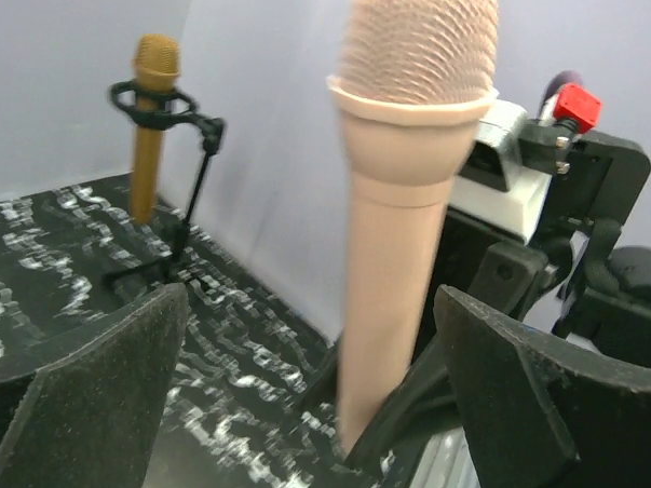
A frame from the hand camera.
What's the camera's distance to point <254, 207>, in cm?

Point <254, 207> appears at a camera distance of 76.0 cm.

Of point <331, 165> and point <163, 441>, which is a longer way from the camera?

Comparing point <331, 165> with point <163, 441>, the object at greater depth is point <331, 165>.

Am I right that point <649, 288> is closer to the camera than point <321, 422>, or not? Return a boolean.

True

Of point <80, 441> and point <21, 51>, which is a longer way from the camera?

Between point <80, 441> and point <21, 51>, the one lying at greater depth is point <21, 51>.

